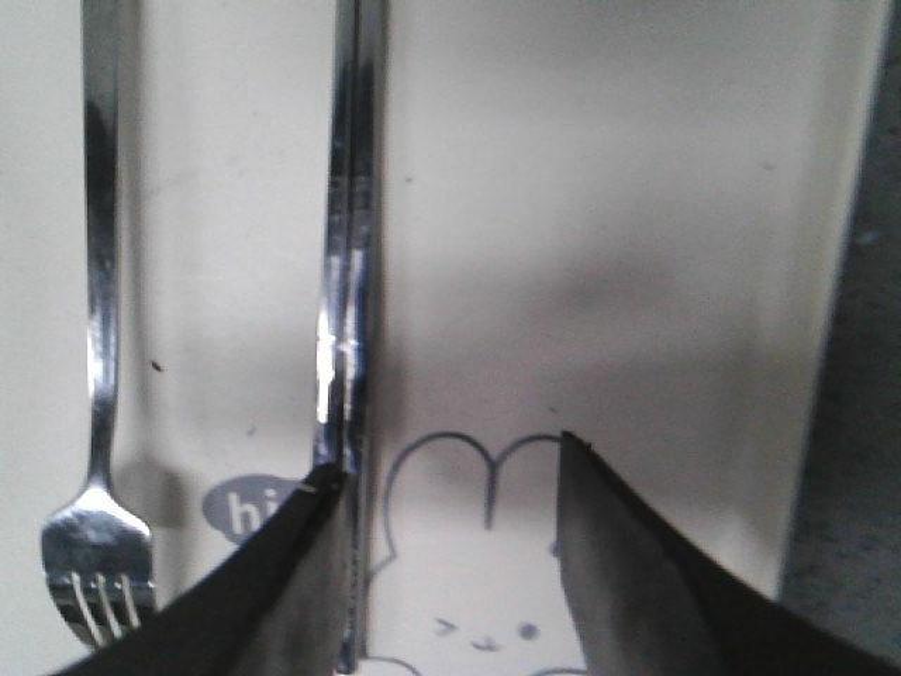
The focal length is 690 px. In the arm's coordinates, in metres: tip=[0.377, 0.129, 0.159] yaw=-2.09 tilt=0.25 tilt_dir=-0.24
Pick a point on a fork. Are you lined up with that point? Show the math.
Fork: at (95, 542)
Spot straight below the gripper: (474, 441)
Offset right in the image ~ -0.080 m
Offset up in the image ~ -0.016 m
Image right, in the arm's axes = (cos(yaw), sin(yaw)) = (cos(-2.09), sin(-2.09)) = (-0.496, -0.868)
Image up, in the arm's axes = (-sin(yaw), cos(yaw)) = (0.868, -0.496)
Move = offset right * image right + offset up * image up = -0.080 * (-0.496, -0.868) + (-0.016) * (0.868, -0.496) = (0.026, 0.077) m
Target = tip + move = (0.377, 0.129) + (0.026, 0.077) = (0.403, 0.206) m
Length of the move = sqrt(0.026**2 + 0.077**2) = 0.081 m
Lined up (within 0.02 m)? 0.081 >= 0.02, so no
